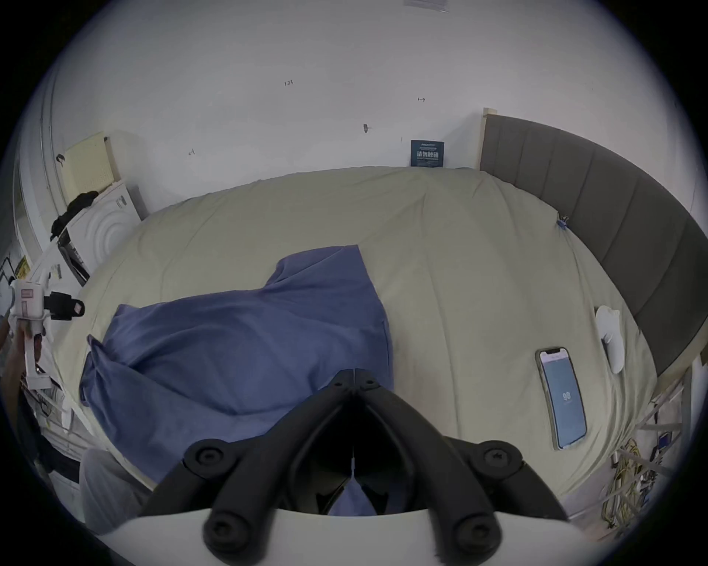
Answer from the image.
camera range to the surface at (514, 149) (centimeters): 53.2
nearer item, the surface at (396, 283) vs the surface at (178, 270): surface at (396, 283)
lens-to-surface at (465, 332) distance (centimeters): 24.8
camera-to-surface at (270, 197) distance (centimeters): 64.8
farther target (the surface at (330, 194), the surface at (226, 245)): surface at (330, 194)
